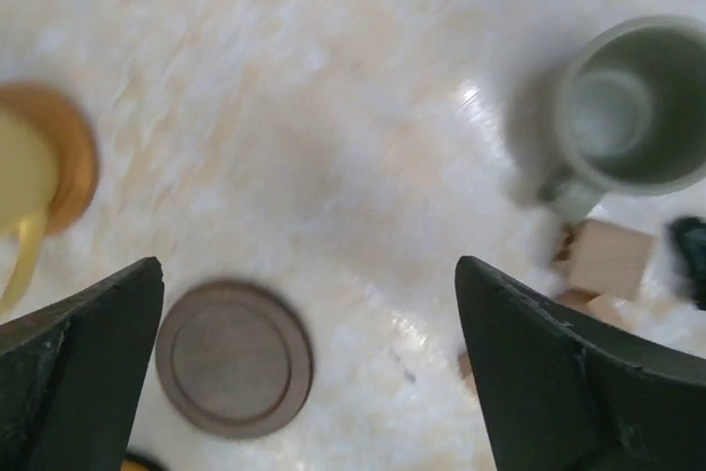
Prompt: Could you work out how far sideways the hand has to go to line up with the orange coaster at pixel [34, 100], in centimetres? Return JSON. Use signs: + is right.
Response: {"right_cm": -15.5}

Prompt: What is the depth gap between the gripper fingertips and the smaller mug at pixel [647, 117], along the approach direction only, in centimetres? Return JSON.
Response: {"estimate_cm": 9.1}

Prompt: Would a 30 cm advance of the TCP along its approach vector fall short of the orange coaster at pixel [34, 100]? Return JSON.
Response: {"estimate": false}

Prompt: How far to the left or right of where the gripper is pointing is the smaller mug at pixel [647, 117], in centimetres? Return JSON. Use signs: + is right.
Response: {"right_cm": 15.1}

